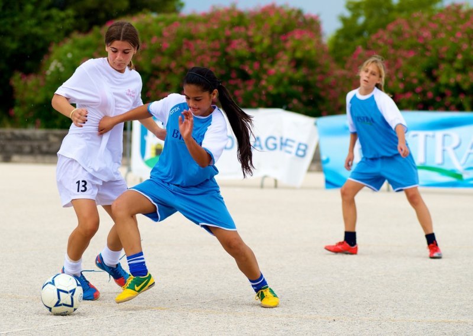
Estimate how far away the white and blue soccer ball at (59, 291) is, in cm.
490.6
